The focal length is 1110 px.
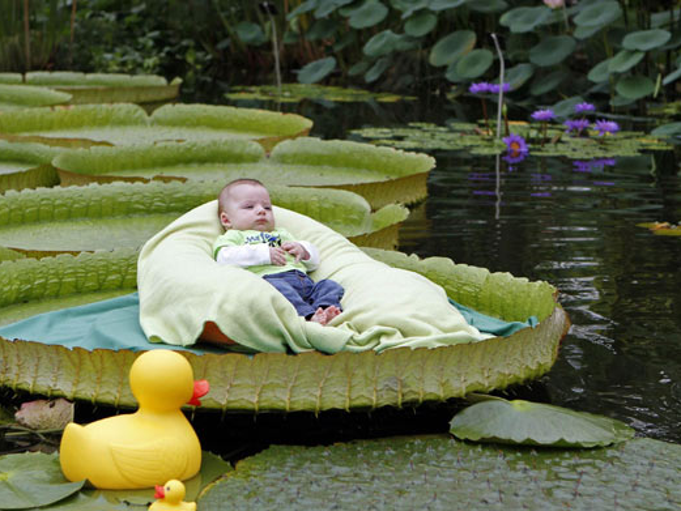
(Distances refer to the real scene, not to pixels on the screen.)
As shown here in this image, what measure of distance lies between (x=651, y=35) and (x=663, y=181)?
288 cm

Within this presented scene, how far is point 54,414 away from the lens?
247cm

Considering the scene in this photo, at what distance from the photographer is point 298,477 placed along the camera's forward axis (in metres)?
2.12

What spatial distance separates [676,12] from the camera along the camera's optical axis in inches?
396

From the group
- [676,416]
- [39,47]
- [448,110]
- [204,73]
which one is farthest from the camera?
[204,73]

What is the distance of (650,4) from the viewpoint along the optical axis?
9.78 m

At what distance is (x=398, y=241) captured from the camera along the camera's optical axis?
4.39 meters

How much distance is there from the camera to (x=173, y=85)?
1036 centimetres

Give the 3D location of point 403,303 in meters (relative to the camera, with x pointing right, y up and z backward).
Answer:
(0.15, -0.12, -2.71)

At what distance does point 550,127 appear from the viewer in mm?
8358

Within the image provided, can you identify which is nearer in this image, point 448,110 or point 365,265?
point 365,265

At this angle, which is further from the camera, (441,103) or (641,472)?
(441,103)

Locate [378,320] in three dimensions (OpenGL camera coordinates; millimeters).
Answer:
(92, -159, -2684)

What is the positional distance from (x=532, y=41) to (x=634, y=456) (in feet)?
28.5

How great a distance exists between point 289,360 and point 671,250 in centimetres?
254

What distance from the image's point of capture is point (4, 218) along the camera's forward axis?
13.8 ft

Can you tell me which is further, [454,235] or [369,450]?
[454,235]

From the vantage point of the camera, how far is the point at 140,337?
282 cm

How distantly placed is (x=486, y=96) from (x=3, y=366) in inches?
349

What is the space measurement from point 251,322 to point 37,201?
1941 millimetres

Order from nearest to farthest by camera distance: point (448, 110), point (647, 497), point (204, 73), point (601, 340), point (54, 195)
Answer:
point (647, 497) < point (601, 340) < point (54, 195) < point (448, 110) < point (204, 73)

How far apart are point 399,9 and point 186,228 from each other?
8.65 metres

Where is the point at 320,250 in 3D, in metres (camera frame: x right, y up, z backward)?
(-0.06, 0.02, -3.28)
